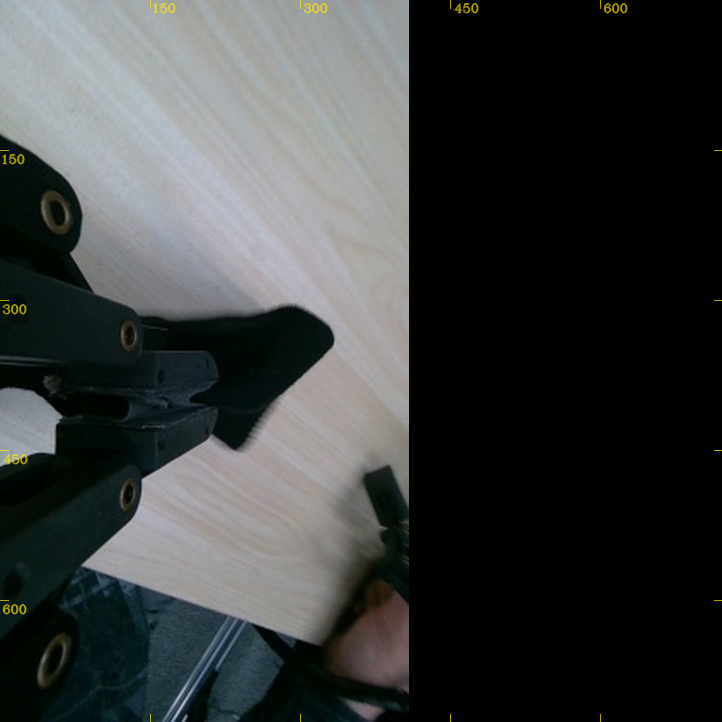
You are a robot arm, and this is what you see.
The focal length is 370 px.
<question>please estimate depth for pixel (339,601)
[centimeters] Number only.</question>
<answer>31</answer>
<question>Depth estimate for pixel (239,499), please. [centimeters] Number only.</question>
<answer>24</answer>
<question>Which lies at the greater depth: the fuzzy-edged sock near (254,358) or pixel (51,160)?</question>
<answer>pixel (51,160)</answer>
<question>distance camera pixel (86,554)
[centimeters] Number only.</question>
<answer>6</answer>
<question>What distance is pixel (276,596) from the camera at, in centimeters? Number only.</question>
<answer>27</answer>
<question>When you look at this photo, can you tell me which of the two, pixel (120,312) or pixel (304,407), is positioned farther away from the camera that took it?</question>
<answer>pixel (304,407)</answer>
